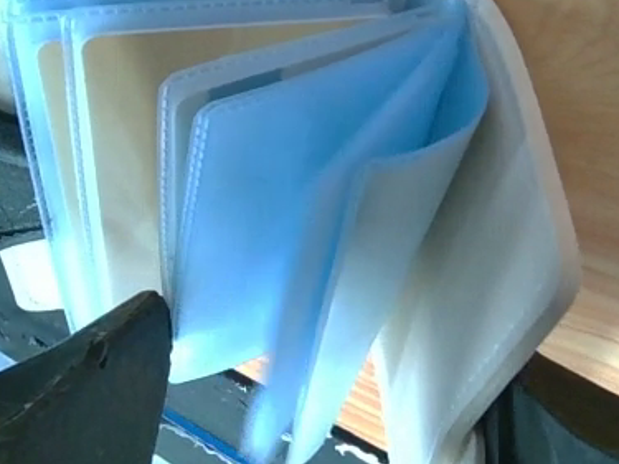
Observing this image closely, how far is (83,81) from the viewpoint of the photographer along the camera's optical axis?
113 mm

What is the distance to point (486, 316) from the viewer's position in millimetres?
108

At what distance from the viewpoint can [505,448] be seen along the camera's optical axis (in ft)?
0.33

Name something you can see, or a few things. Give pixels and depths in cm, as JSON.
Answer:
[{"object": "pale beige leaf", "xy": [122, 111], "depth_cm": 11.8}]

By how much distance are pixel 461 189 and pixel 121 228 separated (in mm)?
62

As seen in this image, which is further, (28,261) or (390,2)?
(28,261)

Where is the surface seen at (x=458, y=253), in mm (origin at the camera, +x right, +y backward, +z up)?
(25, -121, -4)

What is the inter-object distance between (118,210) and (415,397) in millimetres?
66

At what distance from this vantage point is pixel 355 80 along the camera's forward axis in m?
0.11

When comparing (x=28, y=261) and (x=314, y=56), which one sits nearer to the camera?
(x=314, y=56)

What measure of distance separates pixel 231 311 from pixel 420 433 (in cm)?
4.2

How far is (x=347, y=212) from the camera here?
0.11 meters

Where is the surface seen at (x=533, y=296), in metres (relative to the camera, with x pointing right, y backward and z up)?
(0.031, -0.096, -0.009)

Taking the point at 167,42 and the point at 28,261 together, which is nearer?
the point at 167,42

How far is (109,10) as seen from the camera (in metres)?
0.11

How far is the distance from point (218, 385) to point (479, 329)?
20.5 centimetres

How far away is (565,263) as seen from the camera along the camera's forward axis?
0.09 meters

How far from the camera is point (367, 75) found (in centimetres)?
11.0
